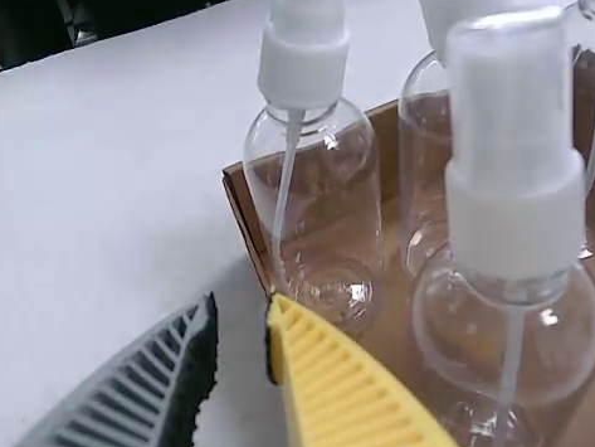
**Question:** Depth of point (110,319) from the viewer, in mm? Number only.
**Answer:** 244

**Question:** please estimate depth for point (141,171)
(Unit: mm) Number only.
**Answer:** 301

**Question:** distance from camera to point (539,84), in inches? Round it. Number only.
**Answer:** 3

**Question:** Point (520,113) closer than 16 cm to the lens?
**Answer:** yep

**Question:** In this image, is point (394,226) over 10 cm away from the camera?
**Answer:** yep

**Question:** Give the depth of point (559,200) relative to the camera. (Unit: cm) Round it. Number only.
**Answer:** 10

